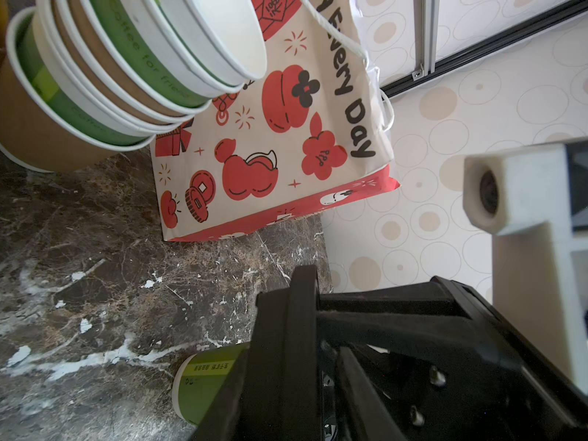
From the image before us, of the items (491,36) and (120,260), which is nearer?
(120,260)

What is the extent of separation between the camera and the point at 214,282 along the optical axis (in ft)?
1.128

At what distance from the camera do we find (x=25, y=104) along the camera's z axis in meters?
0.141

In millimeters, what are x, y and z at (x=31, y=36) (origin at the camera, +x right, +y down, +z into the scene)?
(-135, -89, 127)

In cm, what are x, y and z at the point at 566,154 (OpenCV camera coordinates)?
(9.0, -2.0, 8.2)

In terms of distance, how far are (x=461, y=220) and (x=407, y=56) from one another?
19.06 inches

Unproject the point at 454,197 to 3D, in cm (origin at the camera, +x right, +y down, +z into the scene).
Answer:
(47.8, -6.5, 73.5)

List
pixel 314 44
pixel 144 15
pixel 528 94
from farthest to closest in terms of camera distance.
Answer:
pixel 528 94
pixel 314 44
pixel 144 15

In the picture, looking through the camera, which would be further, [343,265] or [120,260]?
[343,265]

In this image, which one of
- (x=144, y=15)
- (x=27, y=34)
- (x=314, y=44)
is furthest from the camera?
(x=314, y=44)

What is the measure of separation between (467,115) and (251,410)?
0.930 m

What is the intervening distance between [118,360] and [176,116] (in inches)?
8.19

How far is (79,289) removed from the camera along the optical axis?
20.7 cm

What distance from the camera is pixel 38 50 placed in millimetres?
126

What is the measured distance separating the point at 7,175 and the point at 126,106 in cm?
13.2

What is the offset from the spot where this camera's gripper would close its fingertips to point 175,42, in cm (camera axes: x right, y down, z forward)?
(-5.3, -12.6, 1.6)

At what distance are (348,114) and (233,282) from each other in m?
0.282

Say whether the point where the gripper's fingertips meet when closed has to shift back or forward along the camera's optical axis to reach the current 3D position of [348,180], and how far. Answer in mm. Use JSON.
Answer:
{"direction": "forward", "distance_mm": 111}

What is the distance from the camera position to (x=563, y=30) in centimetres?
66.6

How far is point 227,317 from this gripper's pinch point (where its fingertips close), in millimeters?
283

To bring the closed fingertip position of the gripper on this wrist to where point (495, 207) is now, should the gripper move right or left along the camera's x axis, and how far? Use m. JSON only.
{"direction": "right", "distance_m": 0.080}

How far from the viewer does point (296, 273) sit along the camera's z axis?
0.099 metres

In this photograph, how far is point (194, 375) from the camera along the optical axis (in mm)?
248

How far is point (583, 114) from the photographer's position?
0.633m

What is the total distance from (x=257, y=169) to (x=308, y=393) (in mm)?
200

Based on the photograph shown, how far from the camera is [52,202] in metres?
0.204
